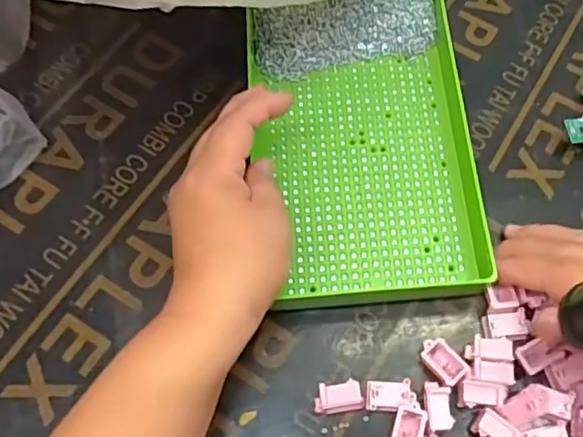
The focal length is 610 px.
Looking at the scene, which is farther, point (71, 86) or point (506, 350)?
point (71, 86)

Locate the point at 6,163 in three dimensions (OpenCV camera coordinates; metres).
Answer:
(-0.193, -0.038, 0.441)

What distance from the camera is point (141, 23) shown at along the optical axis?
491 millimetres

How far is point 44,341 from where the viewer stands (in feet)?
1.314

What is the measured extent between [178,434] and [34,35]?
34.3 centimetres

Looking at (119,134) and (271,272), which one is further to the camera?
(119,134)

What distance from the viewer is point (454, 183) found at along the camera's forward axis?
0.417m

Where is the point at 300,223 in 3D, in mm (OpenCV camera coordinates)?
(7, 4, 411)

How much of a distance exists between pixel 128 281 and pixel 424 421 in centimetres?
20.8

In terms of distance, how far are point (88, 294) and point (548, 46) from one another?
39.2 centimetres

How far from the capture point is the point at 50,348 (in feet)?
1.311

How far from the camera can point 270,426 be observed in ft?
1.226

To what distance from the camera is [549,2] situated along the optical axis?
0.489 meters

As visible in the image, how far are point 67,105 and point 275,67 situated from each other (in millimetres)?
156

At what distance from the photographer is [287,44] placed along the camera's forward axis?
45.7 cm

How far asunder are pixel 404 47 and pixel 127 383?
1.017ft

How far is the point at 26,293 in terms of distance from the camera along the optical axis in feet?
1.357

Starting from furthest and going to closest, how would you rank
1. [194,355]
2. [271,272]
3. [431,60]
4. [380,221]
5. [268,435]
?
1. [431,60]
2. [380,221]
3. [268,435]
4. [271,272]
5. [194,355]

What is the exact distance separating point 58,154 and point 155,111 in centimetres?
7.3

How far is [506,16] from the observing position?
0.486 m

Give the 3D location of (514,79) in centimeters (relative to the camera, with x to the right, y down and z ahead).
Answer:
(17.6, -11.0, 46.2)

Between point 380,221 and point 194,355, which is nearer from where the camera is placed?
point 194,355

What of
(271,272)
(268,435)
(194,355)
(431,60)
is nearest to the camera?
(194,355)
